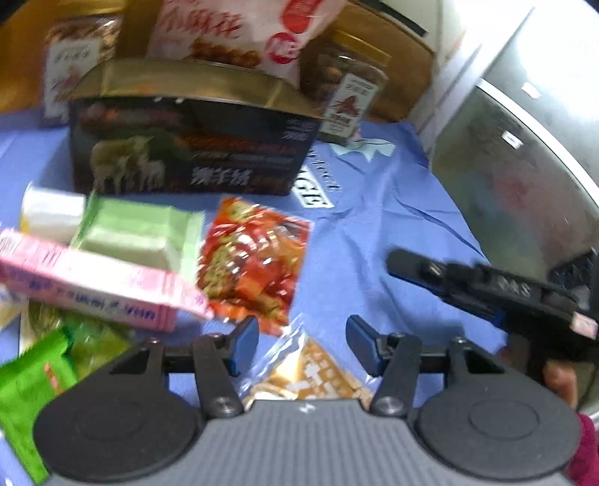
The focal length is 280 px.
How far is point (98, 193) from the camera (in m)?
0.167
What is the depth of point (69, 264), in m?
0.099
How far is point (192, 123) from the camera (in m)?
0.166
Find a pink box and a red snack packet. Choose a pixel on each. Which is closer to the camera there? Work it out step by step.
Pink box: at (93, 283), depth ≈ 10.3 cm
Red snack packet: at (254, 261), depth ≈ 16.9 cm
Comparison: 10.3 < 16.9
Closer: pink box
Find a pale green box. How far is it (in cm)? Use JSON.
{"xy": [138, 232], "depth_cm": 14.1}
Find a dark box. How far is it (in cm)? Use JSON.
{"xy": [187, 149], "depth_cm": 18.0}
